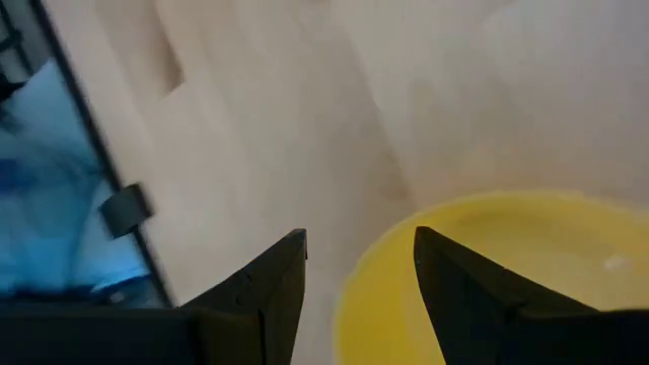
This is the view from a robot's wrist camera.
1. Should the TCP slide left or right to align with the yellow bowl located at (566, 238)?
I'd say right.
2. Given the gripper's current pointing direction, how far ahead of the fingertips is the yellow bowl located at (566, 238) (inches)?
About 0.2 in, forward only.
